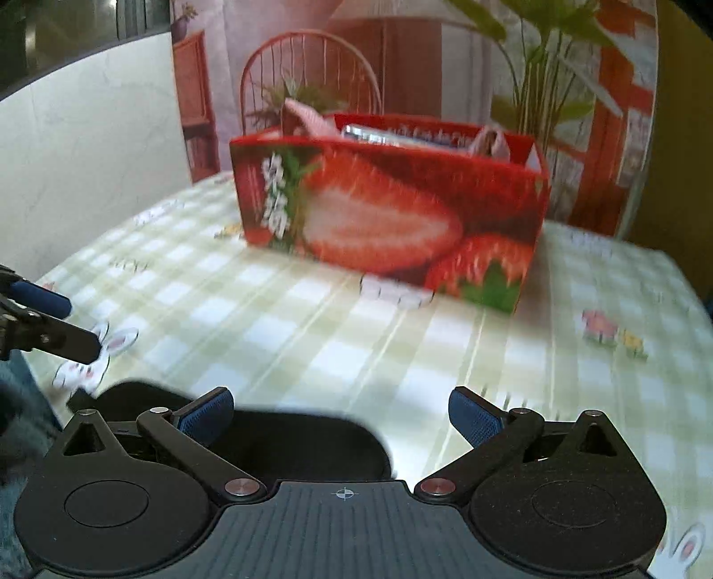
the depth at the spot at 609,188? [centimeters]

41.3 cm

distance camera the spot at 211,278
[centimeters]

33.1 cm

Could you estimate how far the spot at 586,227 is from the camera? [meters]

0.489 m

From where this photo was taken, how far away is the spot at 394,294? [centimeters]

30.2 cm

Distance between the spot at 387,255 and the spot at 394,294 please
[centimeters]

3.7 cm

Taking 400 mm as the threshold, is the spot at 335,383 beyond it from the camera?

No

